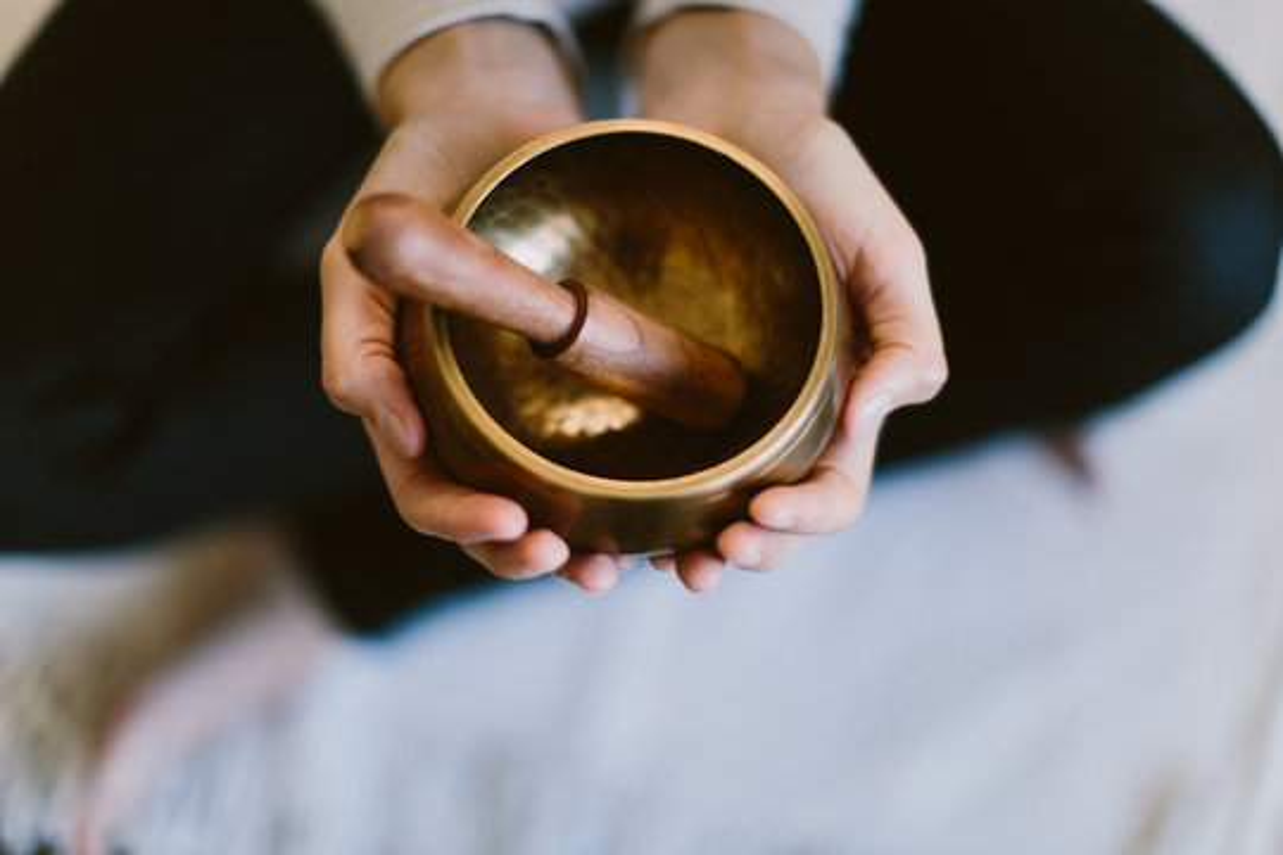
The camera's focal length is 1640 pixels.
**How far into the scene is the wooden mallet, counting from the camera?
A. 19.2 centimetres
B. 41.9 centimetres**
B. 41.9 centimetres

**What is the distance between the camera and the surface at (150, 169)?
A. 126.7 centimetres
B. 61.2 centimetres**
B. 61.2 centimetres

**How far back from the surface at (673, 274) is the surface at (141, 469) along the optical axis?
A. 26.0 centimetres
B. 5.4 centimetres
C. 2.5 centimetres
D. 11.9 centimetres**
D. 11.9 centimetres

